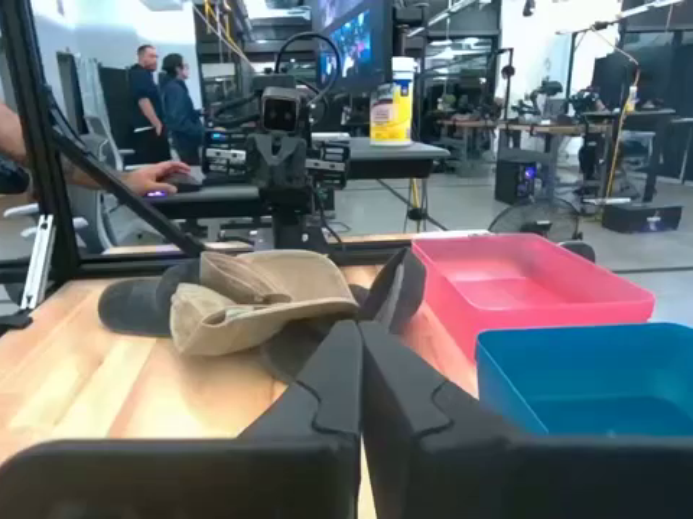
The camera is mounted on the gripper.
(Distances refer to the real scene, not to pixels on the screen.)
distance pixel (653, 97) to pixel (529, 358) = 5411 mm
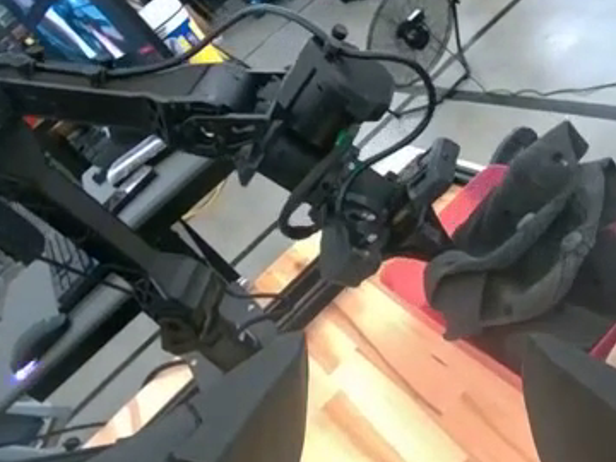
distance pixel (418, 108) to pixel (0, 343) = 2308 mm
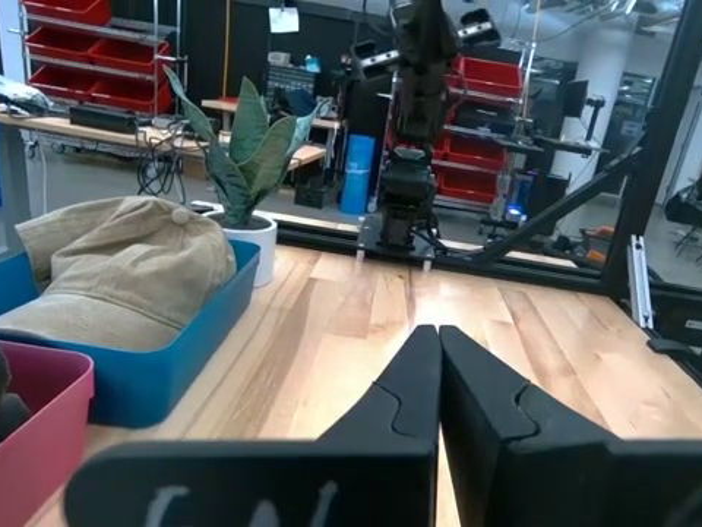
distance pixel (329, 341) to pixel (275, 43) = 5347 mm
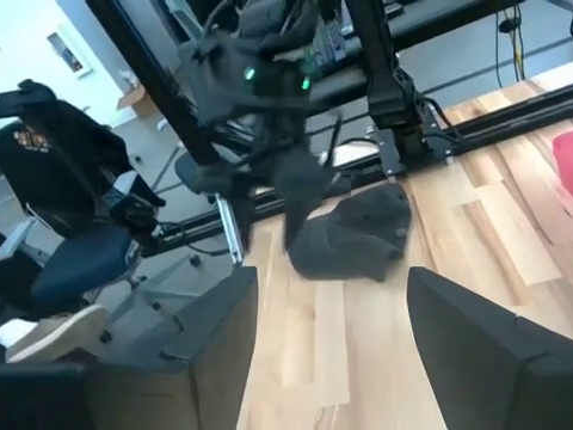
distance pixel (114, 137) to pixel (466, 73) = 2286 mm
